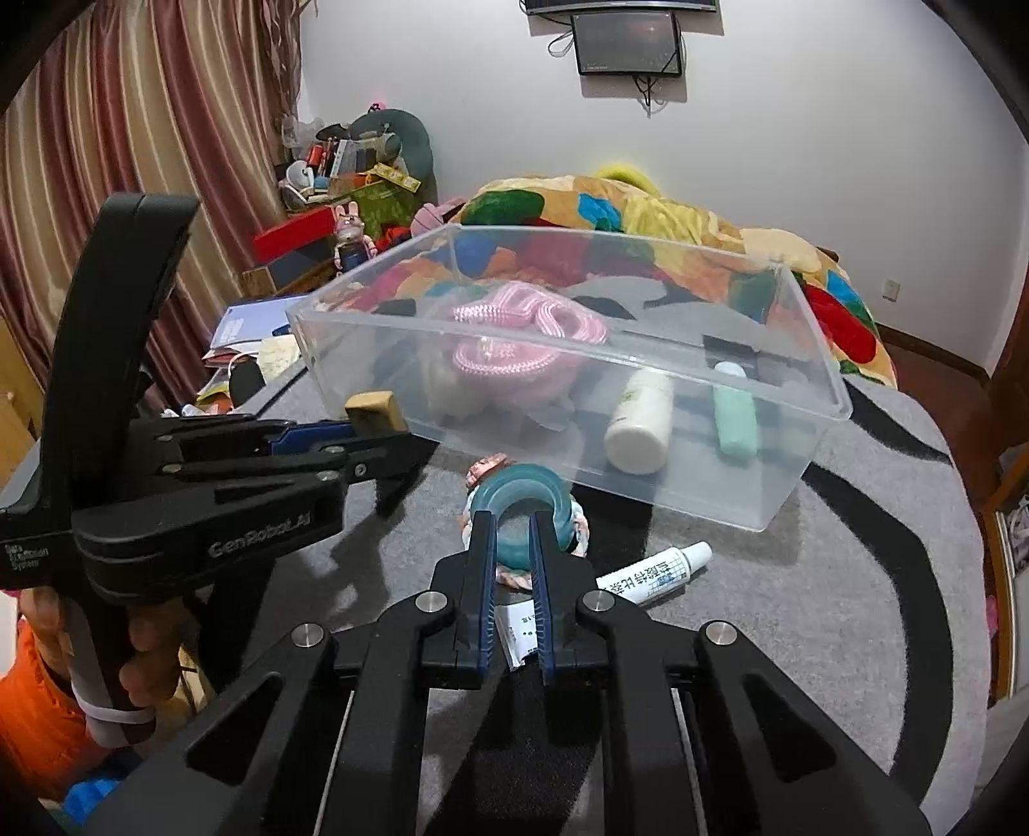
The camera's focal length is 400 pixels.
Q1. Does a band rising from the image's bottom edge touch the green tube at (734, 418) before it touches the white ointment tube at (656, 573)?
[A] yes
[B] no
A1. B

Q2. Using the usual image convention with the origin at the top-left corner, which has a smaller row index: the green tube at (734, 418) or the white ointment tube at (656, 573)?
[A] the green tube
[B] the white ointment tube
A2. A

